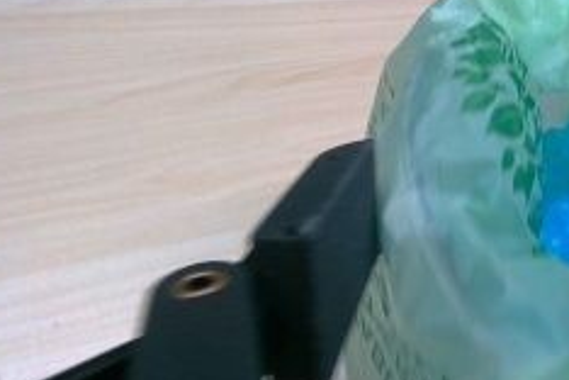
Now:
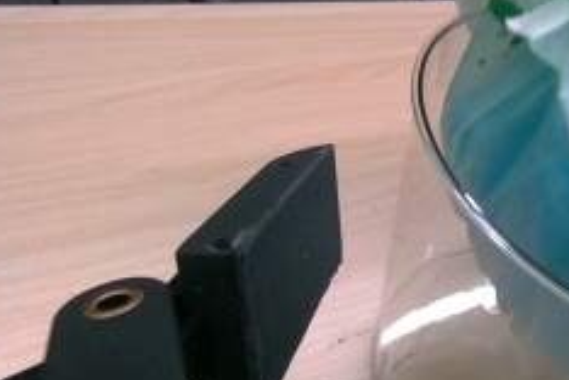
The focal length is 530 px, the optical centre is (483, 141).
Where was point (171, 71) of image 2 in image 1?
[184, 66]
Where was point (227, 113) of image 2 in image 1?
[240, 112]
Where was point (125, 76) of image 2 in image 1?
[134, 72]
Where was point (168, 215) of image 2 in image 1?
[168, 231]
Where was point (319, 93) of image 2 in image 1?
[342, 89]
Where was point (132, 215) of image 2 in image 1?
[129, 231]
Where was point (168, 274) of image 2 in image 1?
hidden
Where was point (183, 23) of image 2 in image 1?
[201, 12]
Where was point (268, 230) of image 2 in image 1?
on the gripper
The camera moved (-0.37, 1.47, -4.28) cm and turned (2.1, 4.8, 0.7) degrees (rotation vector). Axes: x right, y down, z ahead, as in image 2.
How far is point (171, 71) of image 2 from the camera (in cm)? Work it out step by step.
In image 1: (184, 66)
Lens distortion: small
Without the rotation = (184, 66) rotated by (-2.1, -4.8, -0.7) degrees = (123, 86)
Shift in x = 123 - 171 = -48 px
Pixels from centre = 123 - 483 = -360 px
Depth = (focal length · move right - pixels from centre · move ahead) / shift = (530 · (-0.37) - (-360) · (-4.28)) / (-48) = (-196.1 - 1540.8) / (-48) = -1736.9 / (-48) = 36.2 cm
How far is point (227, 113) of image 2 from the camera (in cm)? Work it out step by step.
In image 1: (240, 112)
Lens distortion: small
Without the rotation = (240, 112) rotated by (-2.1, -4.8, -0.7) degrees = (184, 134)
Shift in x = 184 - 227 = -43 px
Pixels from centre = 184 - 483 = -299 px
Depth = (focal length · move right - pixels from centre · move ahead) / shift = (530 · (-0.37) - (-299) · (-4.28)) / (-43) = (-196.1 - 1279.72) / (-43) = -1475.82 / (-43) = 34.3 cm
